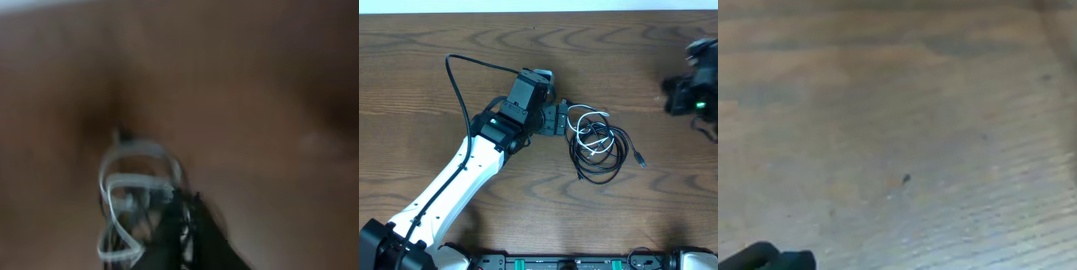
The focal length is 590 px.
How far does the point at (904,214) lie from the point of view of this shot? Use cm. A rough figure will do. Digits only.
26
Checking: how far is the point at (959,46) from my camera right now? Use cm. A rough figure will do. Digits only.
26
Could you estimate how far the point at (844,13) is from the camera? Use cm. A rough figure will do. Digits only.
26
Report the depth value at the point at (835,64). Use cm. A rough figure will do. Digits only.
26
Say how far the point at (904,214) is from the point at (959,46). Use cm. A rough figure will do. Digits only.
7
